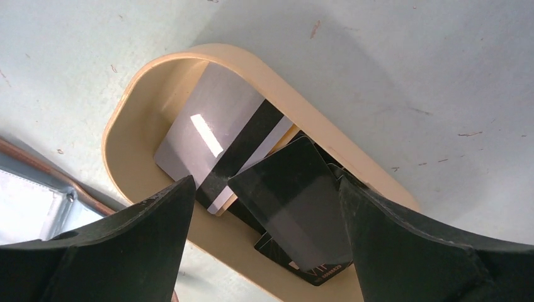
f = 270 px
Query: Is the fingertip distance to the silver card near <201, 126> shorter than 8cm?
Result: yes
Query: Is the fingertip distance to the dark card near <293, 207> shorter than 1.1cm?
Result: no
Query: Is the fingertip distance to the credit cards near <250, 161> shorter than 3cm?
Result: yes
